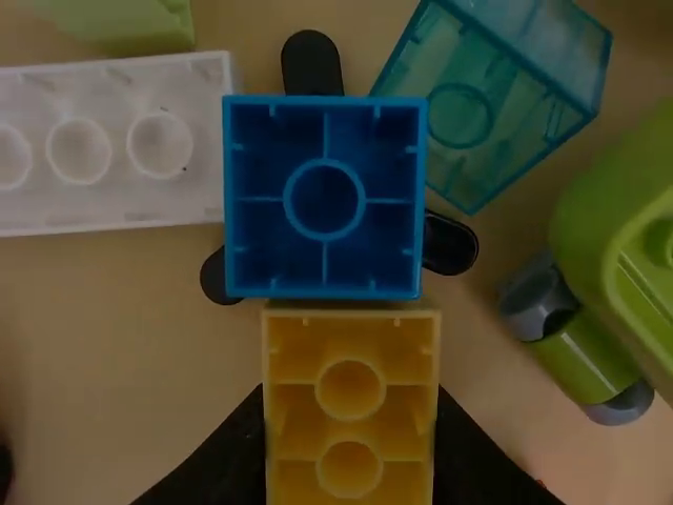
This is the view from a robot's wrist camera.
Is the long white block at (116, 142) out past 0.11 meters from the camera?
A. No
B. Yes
A
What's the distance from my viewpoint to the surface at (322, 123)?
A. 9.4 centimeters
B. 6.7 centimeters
B
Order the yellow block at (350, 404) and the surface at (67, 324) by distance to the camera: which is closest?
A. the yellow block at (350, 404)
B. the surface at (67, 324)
A
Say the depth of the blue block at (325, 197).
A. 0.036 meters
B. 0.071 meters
B
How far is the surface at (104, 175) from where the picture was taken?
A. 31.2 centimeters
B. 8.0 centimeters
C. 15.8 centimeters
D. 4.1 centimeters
B
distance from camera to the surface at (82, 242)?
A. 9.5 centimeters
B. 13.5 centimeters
A
